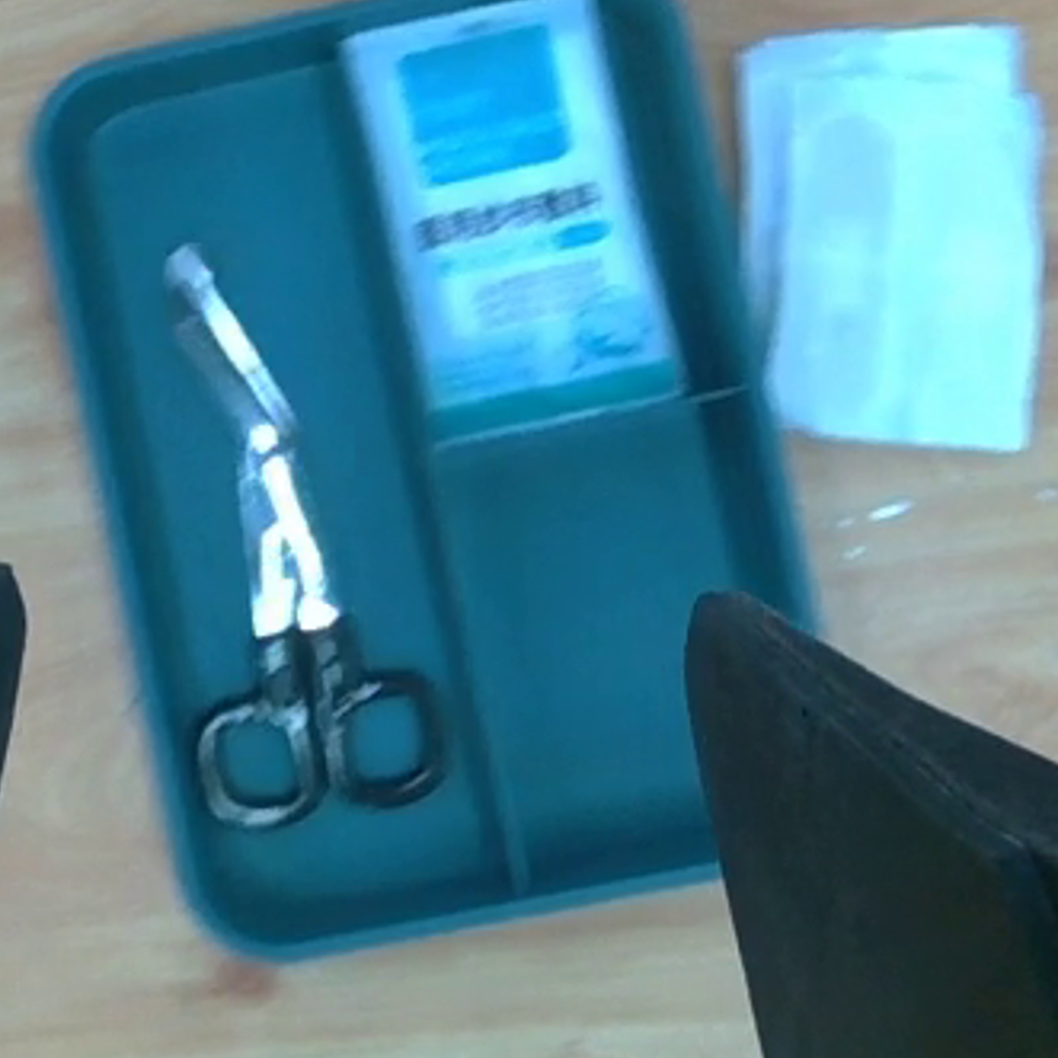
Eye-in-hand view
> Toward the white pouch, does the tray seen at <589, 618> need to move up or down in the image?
up
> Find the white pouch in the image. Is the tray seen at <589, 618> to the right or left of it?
left
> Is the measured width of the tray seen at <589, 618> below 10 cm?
no
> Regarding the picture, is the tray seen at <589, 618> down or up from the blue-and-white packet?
down
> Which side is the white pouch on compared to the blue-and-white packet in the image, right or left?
right
